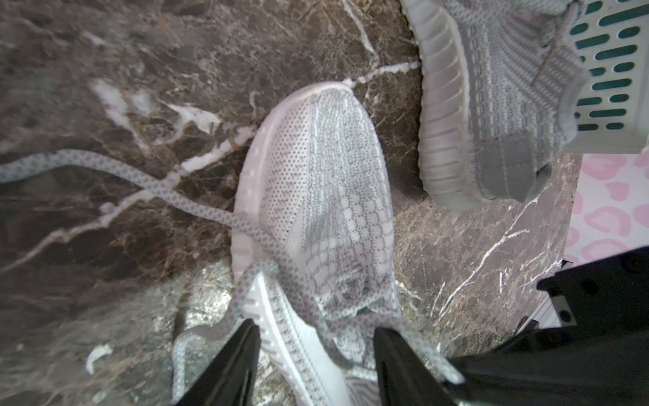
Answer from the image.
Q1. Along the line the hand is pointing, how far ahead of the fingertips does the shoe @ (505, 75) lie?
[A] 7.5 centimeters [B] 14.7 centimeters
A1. [A] 7.5 centimeters

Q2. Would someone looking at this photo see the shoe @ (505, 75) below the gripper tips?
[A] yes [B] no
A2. [B] no

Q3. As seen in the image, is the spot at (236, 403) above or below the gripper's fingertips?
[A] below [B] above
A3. [A] below

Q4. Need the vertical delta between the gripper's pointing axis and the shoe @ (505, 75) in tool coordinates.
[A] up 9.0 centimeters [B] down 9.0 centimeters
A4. [A] up 9.0 centimeters

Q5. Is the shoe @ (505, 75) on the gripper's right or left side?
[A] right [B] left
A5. [A] right

